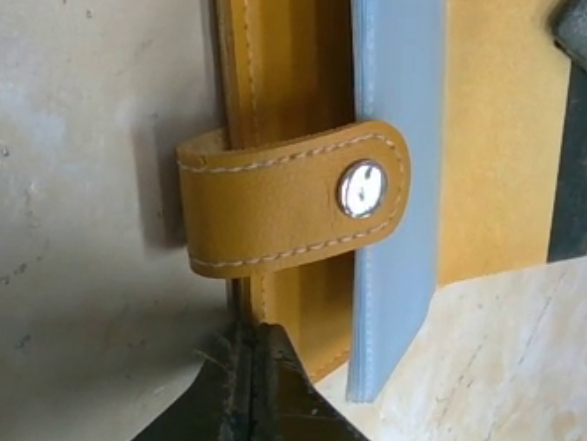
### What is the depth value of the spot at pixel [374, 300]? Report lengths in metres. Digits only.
0.149

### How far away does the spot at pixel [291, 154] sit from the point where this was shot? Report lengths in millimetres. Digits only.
120

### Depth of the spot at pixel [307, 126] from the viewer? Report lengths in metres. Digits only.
0.137

